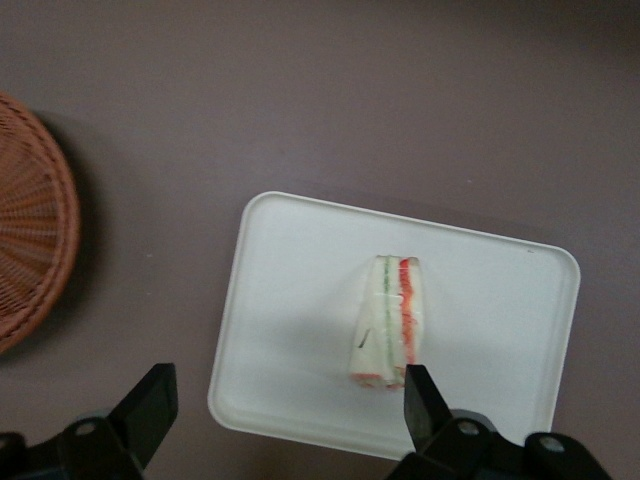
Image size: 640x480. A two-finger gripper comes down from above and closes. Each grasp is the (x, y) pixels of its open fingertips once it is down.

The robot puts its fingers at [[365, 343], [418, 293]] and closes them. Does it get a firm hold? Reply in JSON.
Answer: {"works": false, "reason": "too_narrow"}

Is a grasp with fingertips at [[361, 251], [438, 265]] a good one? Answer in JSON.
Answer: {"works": false, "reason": "slips"}

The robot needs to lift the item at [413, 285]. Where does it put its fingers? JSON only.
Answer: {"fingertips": [[354, 315], [424, 342]]}

